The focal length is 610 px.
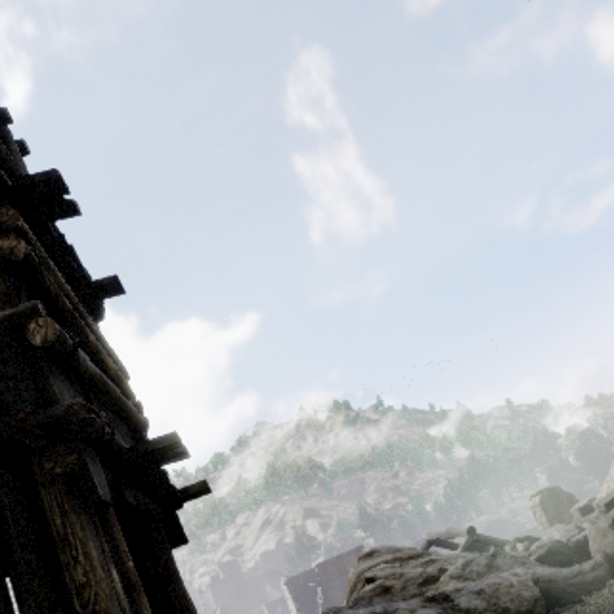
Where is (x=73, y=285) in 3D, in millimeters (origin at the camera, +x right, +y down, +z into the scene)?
(-2784, -161, 7866)

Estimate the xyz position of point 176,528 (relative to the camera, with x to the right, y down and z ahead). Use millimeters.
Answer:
(-1594, 2773, 7349)

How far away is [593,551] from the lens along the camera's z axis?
6906 millimetres

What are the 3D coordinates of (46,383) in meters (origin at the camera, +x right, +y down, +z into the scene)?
(-1.80, 0.58, 4.44)

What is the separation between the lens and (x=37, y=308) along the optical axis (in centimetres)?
467

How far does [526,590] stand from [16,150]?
8.56 metres

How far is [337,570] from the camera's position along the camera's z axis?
43.7 m

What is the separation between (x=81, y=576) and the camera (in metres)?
3.80

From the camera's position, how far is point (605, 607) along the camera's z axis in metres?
4.68

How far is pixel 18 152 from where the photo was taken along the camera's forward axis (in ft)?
30.1

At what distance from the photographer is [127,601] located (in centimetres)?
405

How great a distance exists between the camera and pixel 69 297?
249 inches

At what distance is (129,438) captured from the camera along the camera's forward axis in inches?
288
